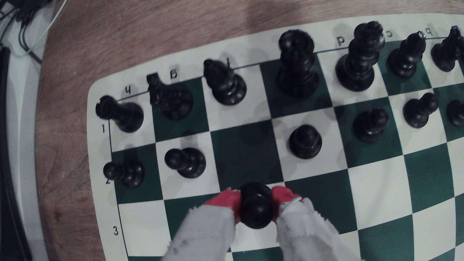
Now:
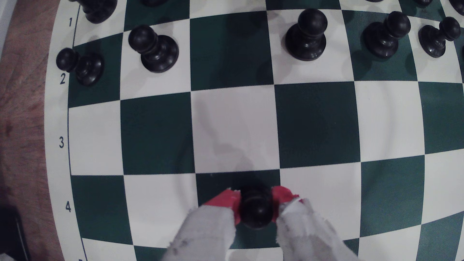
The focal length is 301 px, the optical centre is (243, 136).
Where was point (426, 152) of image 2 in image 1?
[414, 211]
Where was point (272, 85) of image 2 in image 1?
[283, 182]
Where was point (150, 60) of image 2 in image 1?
[185, 171]
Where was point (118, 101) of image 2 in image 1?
[162, 201]
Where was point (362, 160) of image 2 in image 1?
[358, 228]
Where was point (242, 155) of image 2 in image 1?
[264, 237]
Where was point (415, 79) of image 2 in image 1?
[401, 153]
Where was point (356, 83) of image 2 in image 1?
[349, 169]
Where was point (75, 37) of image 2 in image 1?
[111, 143]
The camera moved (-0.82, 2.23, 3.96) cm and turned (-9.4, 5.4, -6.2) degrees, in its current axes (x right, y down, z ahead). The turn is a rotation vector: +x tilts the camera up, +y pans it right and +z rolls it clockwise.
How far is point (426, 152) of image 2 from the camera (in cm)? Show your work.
In image 1: (414, 211)
Lens distortion: too large to triangulate
Depth by eye ≈ 12.3 cm
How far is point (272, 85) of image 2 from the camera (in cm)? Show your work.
In image 1: (283, 182)
Lens distortion: small
Without the rotation = (283, 182) rotated by (9.4, -5.4, 6.2) degrees = (252, 135)
Shift in y = 135 − 85 = 50 px
Pixels from centre = 135 − 136 = -1 px
Depth = (focal length × move down − pixels from centre × move ahead) / shift = (301 × 2.23 − (-1) × 3.96) / 50 = (671.23 − (-3.96)) / 50 = 675.19 / 50 = 13.5 cm
